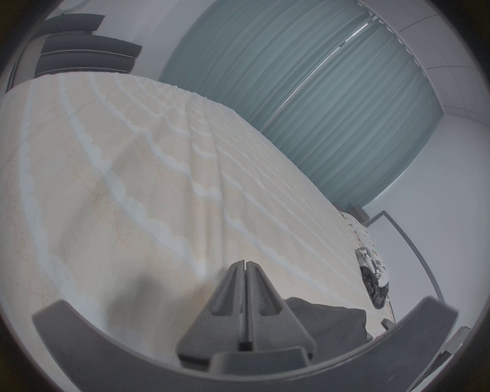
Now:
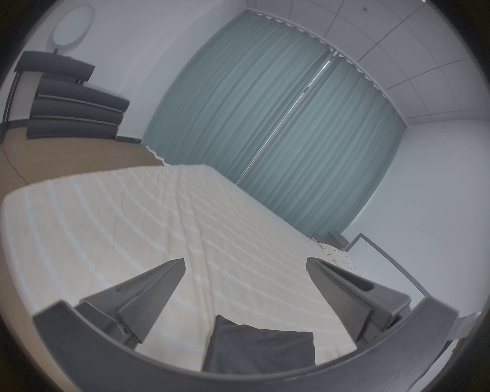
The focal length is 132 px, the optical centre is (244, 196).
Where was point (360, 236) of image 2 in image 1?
[383, 214]
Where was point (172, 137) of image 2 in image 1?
[188, 82]
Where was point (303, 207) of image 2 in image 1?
[328, 170]
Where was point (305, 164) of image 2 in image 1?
[337, 121]
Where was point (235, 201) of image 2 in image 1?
[258, 140]
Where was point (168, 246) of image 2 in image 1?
[159, 135]
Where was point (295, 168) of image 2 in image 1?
[325, 124]
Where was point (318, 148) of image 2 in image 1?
[352, 106]
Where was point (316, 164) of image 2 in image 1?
[349, 124]
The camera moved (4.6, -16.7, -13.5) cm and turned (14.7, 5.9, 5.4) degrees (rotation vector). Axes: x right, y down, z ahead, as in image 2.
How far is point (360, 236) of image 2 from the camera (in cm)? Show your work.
Match in image 1: (383, 214)
Lens distortion: too large to triangulate
Depth by eye: about 130.6 cm
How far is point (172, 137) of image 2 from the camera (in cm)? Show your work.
Match in image 1: (188, 82)
Lens distortion: too large to triangulate
Depth by eye: about 160.4 cm
